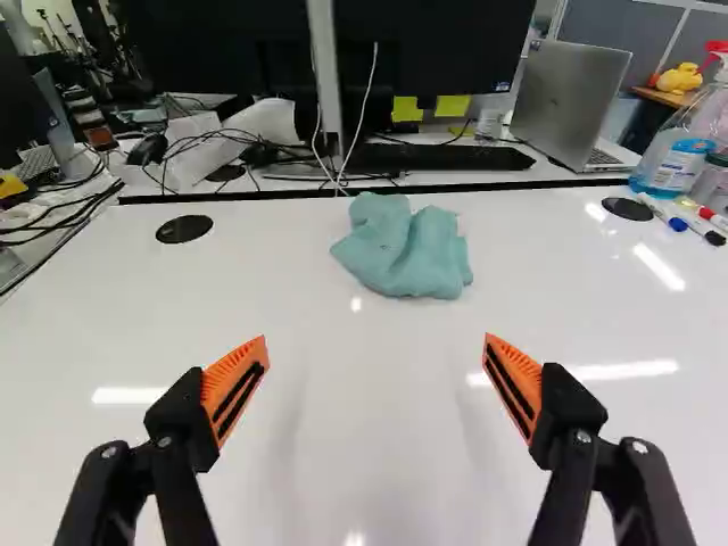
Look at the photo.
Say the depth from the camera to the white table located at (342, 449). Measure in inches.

8.8 in.

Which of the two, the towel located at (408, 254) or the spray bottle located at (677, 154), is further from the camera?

That would be the spray bottle.

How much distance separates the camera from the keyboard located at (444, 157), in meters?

It's 0.634 m away.

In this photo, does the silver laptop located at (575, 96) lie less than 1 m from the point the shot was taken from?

yes

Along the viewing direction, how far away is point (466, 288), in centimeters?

Around 36.5 cm.

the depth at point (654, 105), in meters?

1.970 m from the camera.

